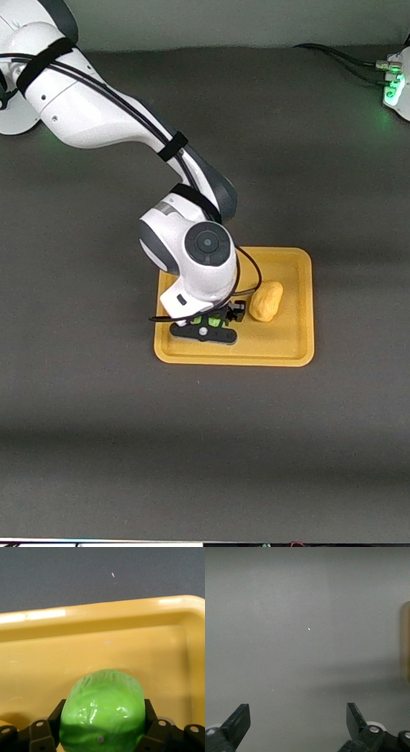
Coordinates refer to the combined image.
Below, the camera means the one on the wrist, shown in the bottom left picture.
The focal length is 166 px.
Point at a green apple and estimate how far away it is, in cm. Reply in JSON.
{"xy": [102, 711], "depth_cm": 10.9}
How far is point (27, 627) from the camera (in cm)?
14.2
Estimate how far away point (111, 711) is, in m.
0.11
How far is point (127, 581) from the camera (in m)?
0.17
